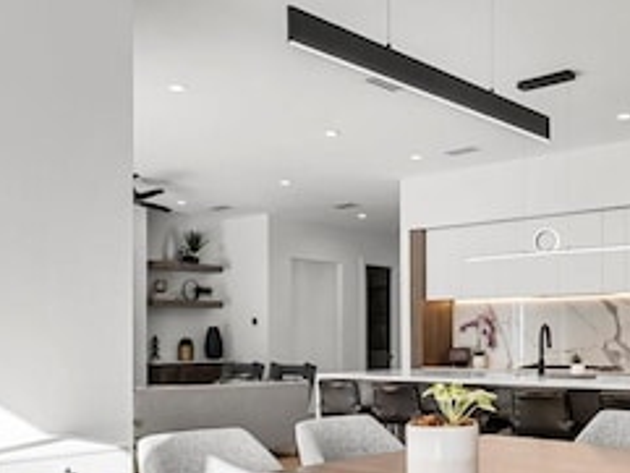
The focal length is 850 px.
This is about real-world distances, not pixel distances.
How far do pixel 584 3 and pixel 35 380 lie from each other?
3.20 meters

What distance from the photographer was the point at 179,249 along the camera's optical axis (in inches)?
456

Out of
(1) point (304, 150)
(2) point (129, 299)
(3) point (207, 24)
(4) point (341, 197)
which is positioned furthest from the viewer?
(4) point (341, 197)

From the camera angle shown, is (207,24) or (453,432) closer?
(453,432)

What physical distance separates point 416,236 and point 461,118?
8.25ft

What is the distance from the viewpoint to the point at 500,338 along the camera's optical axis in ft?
27.2

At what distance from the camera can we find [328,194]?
381 inches

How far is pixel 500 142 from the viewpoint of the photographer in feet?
23.7

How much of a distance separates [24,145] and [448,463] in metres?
2.09

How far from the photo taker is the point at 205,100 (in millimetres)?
6118

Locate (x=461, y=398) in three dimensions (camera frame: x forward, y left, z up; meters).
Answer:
(2.23, -0.40, -0.44)

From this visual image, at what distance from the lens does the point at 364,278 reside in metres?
12.5

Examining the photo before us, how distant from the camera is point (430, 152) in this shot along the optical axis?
7.61 metres

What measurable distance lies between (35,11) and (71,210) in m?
0.75

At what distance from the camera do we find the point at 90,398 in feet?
11.1

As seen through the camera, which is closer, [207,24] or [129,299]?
[129,299]

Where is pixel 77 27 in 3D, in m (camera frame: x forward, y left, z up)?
(3.52, 0.94, 0.81)

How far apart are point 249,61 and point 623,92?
2546mm

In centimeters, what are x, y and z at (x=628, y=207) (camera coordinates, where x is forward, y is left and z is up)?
(717, -267, 23)

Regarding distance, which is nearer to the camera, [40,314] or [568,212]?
[40,314]

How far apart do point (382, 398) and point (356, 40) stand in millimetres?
3630

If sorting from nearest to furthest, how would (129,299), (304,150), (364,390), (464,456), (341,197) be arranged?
(464,456)
(129,299)
(364,390)
(304,150)
(341,197)

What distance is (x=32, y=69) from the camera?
3.35 meters
